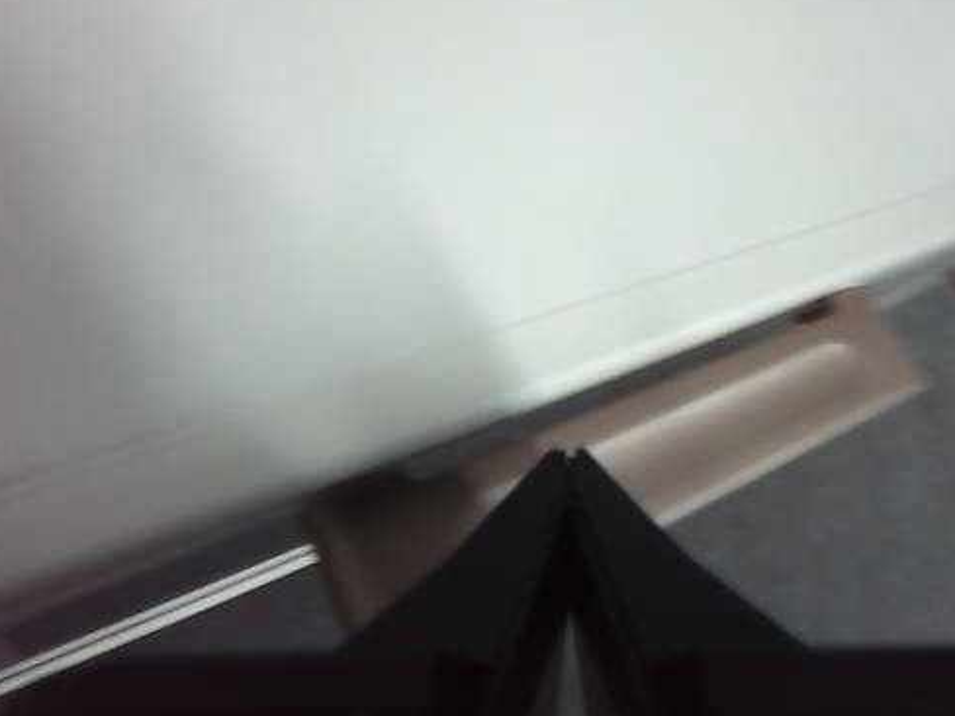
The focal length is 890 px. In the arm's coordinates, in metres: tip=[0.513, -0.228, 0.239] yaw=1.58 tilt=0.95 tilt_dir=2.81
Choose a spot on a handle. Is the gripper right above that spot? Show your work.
Handle: at (709, 427)
Where the gripper would land: (538, 535)
Offset right in the picture ~ 0.040 m
Offset up in the picture ~ 0.028 m
Picture right, in the arm's axes = (cos(yaw), sin(yaw)) = (cos(1.58), sin(1.58)) = (-0.009, 1.000)
Picture up, in the arm's axes = (-sin(yaw), cos(yaw)) = (-1.000, -0.009)
Move = offset right * picture right + offset up * picture up = 0.040 * (-0.009, 1.000) + 0.028 * (-1.000, -0.009) = (-0.028, 0.040) m
Goal = tip + move = (0.513, -0.228) + (-0.028, 0.040) = (0.485, -0.188) m
Distance to move = sqrt((-0.028)**2 + 0.040**2) = 0.049 m
Lined up (within 0.02 m)? 0.049 >= 0.02, so no
